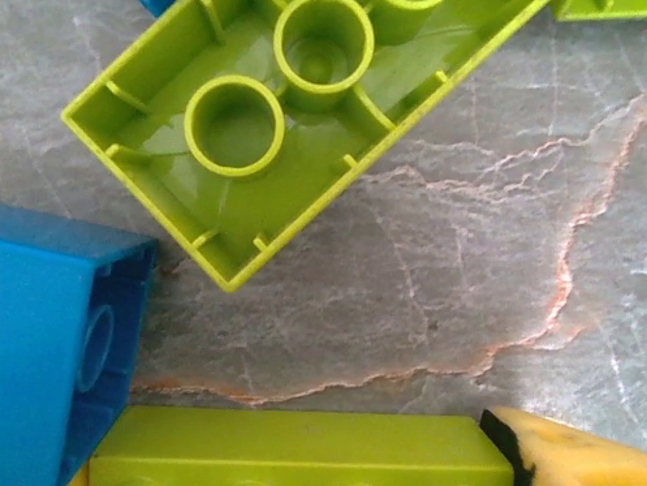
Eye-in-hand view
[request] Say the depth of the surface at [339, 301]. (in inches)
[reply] approx. 3.6 inches
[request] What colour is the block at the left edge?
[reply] Bright blue
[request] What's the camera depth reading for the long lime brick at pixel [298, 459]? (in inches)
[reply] approx. 3.0 inches
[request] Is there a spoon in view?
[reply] No, there is no spoon in view.
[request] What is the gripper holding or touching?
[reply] A lime green brick
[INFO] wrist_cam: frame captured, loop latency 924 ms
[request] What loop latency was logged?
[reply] The logged loop latency was 924 ms.
